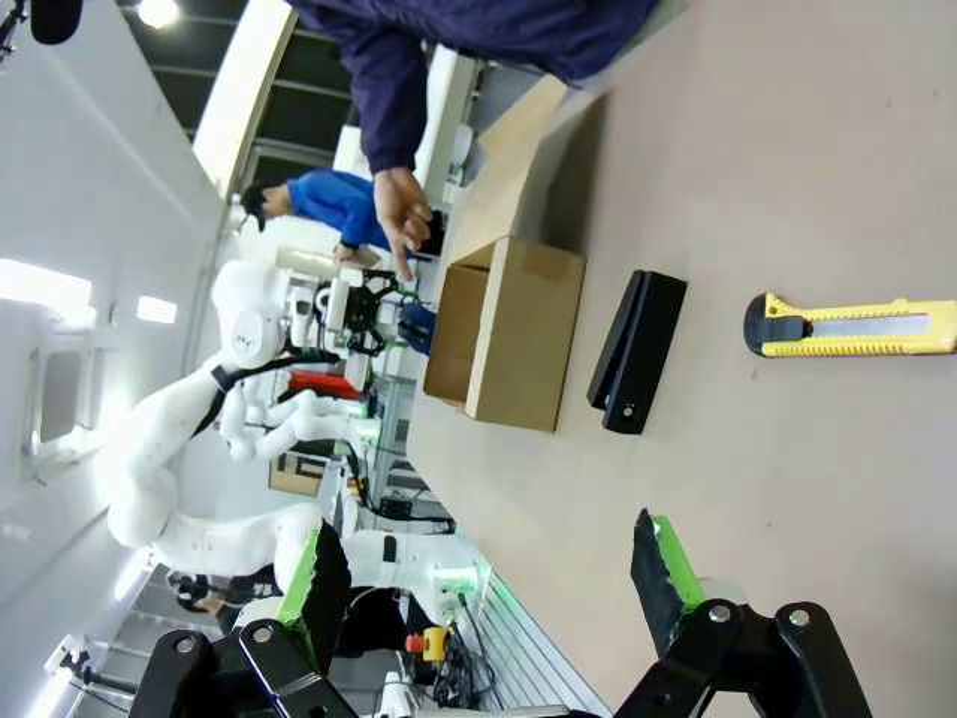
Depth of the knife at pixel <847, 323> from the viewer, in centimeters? 23.2
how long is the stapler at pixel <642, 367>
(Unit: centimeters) 12.2
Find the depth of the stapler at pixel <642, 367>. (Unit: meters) 0.390
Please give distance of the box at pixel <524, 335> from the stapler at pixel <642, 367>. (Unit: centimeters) 15.6
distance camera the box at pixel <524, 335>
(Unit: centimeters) 52.3
